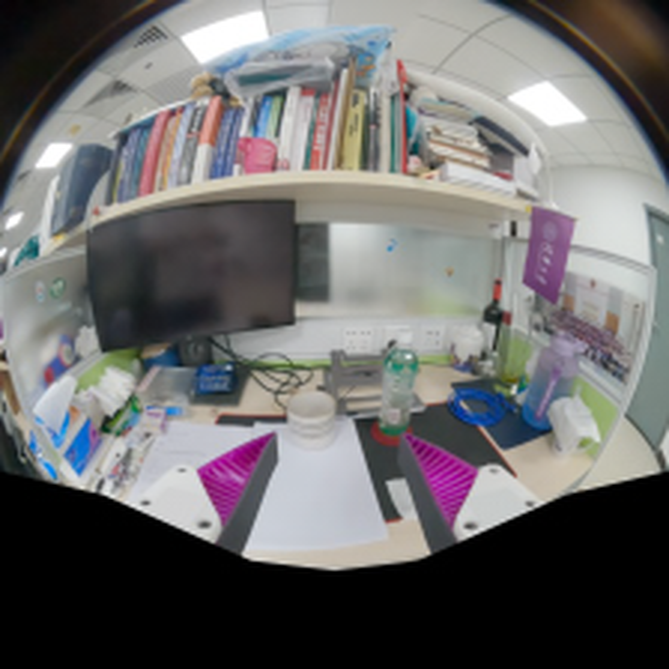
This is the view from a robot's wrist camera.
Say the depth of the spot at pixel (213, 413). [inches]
Depth: 21.4 inches.

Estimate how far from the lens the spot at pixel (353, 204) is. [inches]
That's 24.8 inches.

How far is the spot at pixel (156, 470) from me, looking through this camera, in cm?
Its depth is about 34.5 centimetres.

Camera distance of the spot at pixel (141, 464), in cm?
The camera is 34.7 centimetres from the spot at pixel (141, 464).

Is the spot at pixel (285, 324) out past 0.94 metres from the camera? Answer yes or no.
no

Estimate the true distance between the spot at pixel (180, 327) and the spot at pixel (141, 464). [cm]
The distance is about 34.2 centimetres.

